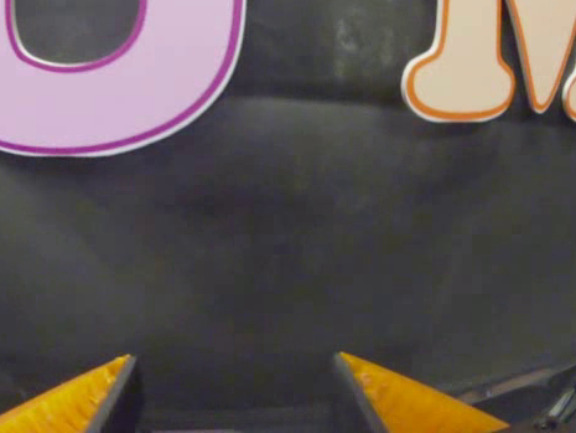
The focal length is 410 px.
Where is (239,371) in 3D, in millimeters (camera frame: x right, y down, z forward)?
(-44, 175, 371)

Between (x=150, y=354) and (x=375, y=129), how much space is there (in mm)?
298

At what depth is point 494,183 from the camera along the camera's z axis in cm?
32.5

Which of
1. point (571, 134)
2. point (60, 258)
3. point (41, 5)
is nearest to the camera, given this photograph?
point (41, 5)

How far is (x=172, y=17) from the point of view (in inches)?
8.61

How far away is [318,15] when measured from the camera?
0.771ft

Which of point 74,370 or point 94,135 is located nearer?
point 94,135

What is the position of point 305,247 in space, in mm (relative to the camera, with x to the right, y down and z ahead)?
(14, 28, 318)

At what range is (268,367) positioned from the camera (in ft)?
1.228

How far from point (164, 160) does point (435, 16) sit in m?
0.229

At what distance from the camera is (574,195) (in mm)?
358

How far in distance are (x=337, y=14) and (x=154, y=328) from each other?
1.053ft

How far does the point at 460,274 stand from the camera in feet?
1.196

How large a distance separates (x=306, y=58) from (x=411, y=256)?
0.206 metres

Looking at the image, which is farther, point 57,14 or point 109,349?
point 109,349

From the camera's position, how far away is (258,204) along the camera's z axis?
29.5 cm

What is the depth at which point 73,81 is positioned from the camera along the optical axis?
228mm

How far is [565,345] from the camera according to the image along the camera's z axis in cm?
49.8

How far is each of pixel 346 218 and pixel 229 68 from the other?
154mm

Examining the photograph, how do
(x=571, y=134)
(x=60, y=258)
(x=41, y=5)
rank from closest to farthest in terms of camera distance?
(x=41, y=5), (x=60, y=258), (x=571, y=134)

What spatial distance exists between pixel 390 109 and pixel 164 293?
0.792ft

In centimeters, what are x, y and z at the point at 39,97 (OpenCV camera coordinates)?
(-16.8, -9.3, 22.9)
